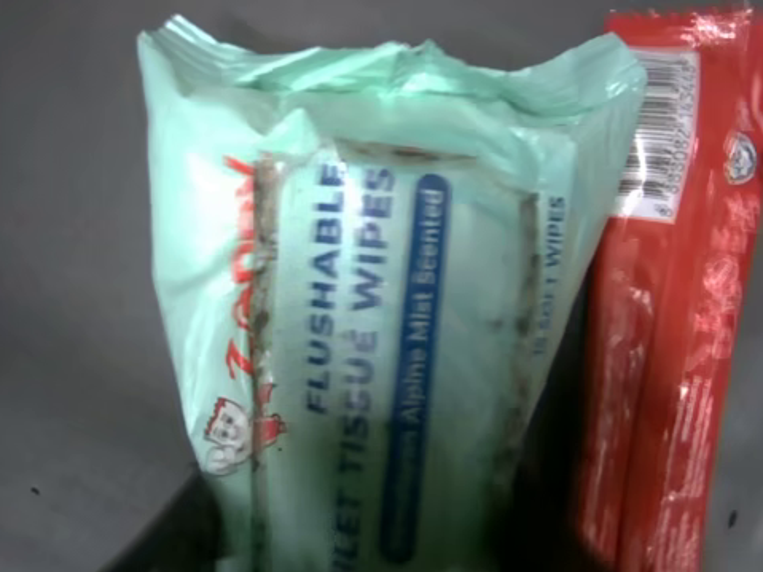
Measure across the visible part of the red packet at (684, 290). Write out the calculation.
Physical size ~ 2.6 cm
Opposite edges: (592, 284), (741, 295)
Size in the image = sqrt((741 - 592)**2 + (295 - 284)**2) = 149 px
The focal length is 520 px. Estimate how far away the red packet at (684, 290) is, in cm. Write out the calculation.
Depth = focal length * physical size / size in the image = 520 * 2.6 / 149 = 9.1 cm
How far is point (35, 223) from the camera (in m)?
0.10
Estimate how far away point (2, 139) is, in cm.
9.7
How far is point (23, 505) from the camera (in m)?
0.10
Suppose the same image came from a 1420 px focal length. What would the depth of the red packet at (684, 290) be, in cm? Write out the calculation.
Depth = focal length * physical size / size in the image = 1420 * 2.6 / 149 = 24.8 cm
